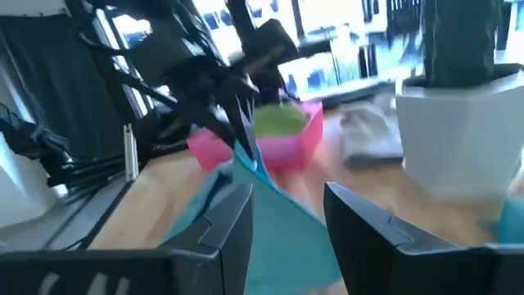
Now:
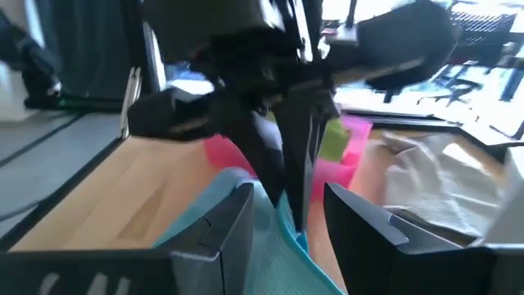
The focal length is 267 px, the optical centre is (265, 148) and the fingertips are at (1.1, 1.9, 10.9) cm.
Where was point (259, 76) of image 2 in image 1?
[202, 83]
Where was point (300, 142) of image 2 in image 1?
[235, 112]
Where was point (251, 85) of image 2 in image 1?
[200, 89]
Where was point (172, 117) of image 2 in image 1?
[160, 124]
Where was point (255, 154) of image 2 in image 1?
[218, 129]
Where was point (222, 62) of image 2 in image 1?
[179, 82]
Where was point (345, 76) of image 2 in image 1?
[250, 67]
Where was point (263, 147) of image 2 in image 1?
[219, 124]
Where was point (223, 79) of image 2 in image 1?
[182, 91]
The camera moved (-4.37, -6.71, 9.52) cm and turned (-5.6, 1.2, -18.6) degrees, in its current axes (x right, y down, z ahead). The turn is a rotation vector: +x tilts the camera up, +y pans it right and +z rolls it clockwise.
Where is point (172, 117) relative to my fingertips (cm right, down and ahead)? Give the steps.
In image 1: (160, 124)
Lens distortion: small
Corrected for the turn = (160, 124) rotated by (5.6, -1.2, 18.6) degrees = (169, 63)
Parallax in y = 63 - 117 = -54 px
Pixels from centre = 63 - 148 = -85 px
Depth = (focal length * move down - pixels from centre * move ahead) / parallax = (267 * (-6.71) - (-85) * 9.52) / (-54) = (-1791.57 - (-809.2)) / (-54) = -982.37 / (-54) = 18.2 cm
Right of the camera = (x - centre x) * depth / focal length = (172 - 265) * 18.2 / 267 = -6.3 cm
Down from the camera = (y - centre y) * depth / focal length = (117 - 148) * 18.2 / 267 = -2.1 cm
Offset = (right, down, depth) - fingertips = (-6.3, -2.1, 18.2) - (1.1, 1.9, 10.9) = (-7.4, -4.0, 7.3) cm
Between the fingers? no
